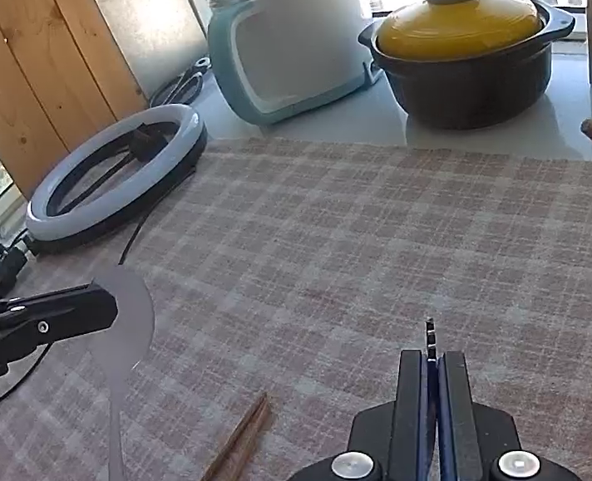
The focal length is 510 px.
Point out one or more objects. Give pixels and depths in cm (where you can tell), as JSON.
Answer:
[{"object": "plank panel", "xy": [1, 17]}, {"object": "translucent plastic knife", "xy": [131, 307], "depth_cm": 26.0}, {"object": "grey cutting board", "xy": [151, 17], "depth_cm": 73.1}]

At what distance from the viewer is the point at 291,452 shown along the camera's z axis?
263 mm

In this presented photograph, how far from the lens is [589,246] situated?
10.95 inches

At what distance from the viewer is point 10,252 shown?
538 millimetres

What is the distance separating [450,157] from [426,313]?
15.7 cm

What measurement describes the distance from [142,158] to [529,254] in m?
0.48

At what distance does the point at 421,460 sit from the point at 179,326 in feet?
1.03

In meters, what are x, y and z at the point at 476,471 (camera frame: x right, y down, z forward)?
(0.027, 0.038, 0.073)

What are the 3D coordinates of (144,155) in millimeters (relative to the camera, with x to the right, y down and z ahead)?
(-192, -102, 613)

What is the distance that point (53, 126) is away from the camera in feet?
2.15

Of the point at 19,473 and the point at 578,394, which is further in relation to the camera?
the point at 19,473

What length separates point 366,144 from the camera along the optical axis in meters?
0.46

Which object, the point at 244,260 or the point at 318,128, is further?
the point at 318,128

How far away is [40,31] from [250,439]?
2.007ft

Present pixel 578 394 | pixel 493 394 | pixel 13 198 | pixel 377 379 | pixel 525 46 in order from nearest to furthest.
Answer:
pixel 578 394 < pixel 493 394 < pixel 377 379 < pixel 525 46 < pixel 13 198

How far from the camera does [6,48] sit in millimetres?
576

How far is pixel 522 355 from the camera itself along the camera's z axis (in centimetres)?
24.7

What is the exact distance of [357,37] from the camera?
18.34 inches
